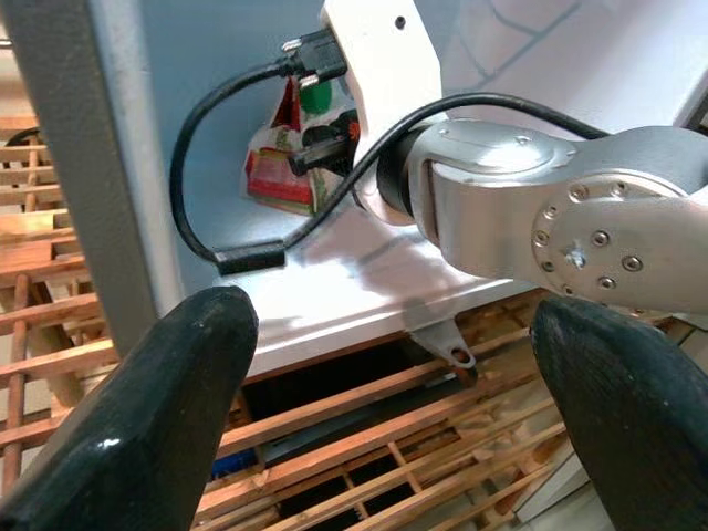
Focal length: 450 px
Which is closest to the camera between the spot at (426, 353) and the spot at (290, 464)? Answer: the spot at (290, 464)
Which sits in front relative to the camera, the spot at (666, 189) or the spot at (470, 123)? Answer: the spot at (666, 189)
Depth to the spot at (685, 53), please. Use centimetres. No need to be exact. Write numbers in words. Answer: thirty-one centimetres
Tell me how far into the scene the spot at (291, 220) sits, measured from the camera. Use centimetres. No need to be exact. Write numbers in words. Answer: thirty-five centimetres
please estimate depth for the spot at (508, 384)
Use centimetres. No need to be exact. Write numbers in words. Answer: thirty-two centimetres
